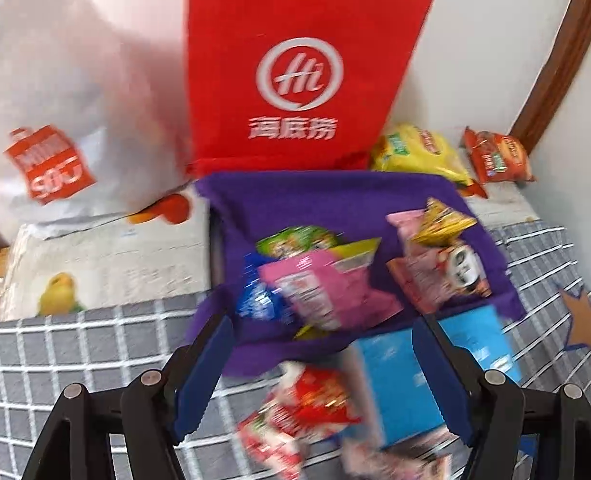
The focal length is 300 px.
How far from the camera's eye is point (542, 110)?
458 mm

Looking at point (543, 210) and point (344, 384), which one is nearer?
point (344, 384)

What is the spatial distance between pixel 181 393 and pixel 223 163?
0.989ft

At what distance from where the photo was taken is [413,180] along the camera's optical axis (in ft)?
1.264

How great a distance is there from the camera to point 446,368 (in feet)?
0.248

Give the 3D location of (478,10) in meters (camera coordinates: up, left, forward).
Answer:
(0.393, -0.296, 0.313)

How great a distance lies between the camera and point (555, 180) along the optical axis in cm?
48.0

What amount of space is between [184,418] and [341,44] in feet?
0.998

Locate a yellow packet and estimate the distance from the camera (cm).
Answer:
[420,154], 41.0 cm

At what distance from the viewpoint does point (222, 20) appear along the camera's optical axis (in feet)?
0.659

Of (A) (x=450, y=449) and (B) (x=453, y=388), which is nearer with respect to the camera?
(B) (x=453, y=388)

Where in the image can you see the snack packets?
(299, 426)

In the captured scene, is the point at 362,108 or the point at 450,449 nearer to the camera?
the point at 450,449

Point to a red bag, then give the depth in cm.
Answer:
(299, 65), 25.5 cm

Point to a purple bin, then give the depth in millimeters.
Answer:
(328, 205), 368 millimeters

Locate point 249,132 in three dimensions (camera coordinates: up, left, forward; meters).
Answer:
(0.119, 0.052, 0.312)

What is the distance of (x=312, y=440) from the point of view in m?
0.199

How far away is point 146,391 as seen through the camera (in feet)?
0.219

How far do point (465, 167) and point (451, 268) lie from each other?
331 mm

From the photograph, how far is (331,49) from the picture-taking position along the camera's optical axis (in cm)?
24.4

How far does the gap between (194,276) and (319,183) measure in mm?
184
